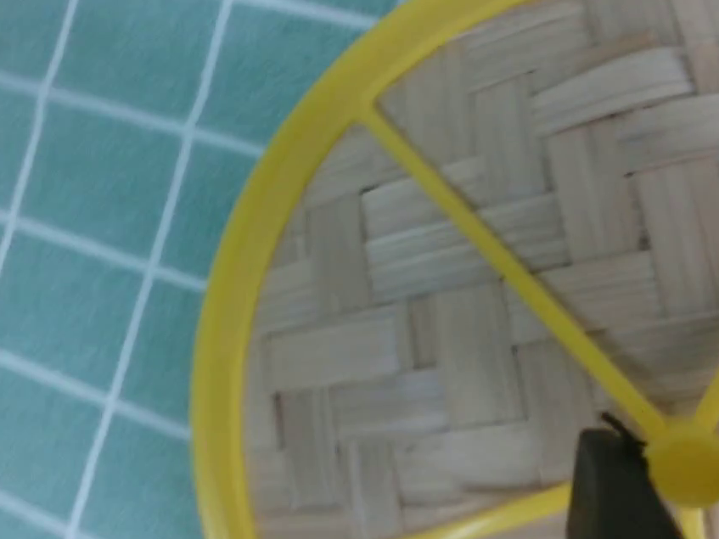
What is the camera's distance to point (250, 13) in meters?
0.18

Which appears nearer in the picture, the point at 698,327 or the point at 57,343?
the point at 698,327

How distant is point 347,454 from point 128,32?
0.11 meters

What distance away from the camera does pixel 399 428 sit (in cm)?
16.1

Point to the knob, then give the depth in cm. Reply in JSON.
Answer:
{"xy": [693, 468], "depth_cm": 11.6}

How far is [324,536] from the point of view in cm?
16.3

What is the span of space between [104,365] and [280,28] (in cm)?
9.1

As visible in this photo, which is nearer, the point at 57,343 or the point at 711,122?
the point at 711,122

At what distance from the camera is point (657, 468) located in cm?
11.7

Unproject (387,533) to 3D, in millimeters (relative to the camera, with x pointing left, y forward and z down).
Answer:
(-6, 159, 55)

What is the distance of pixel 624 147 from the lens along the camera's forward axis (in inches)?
5.92

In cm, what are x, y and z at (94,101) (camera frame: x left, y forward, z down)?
(6.5, 19.4, -4.1)

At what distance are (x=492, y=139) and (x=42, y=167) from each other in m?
0.11

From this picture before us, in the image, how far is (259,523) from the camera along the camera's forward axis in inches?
6.62

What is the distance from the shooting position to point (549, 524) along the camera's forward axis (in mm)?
149

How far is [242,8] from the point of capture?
18.2cm

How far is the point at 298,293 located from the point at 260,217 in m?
0.02

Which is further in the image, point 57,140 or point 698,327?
point 57,140
